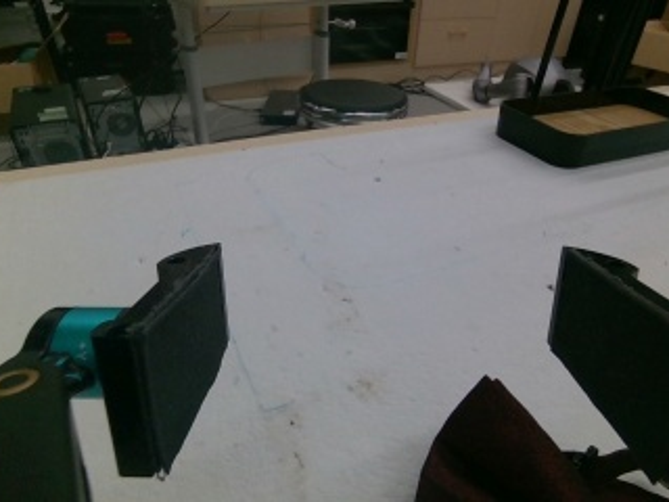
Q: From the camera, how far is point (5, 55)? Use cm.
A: I'd estimate 199.5 centimetres.
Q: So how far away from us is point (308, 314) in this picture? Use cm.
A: Roughly 22.9 centimetres from the viewpoint.
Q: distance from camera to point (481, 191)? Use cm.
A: I'd estimate 34.3 centimetres.
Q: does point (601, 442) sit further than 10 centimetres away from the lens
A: Yes.
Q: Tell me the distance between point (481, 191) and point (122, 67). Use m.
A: That's roughly 2.579 metres.
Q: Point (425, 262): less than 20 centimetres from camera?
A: No.
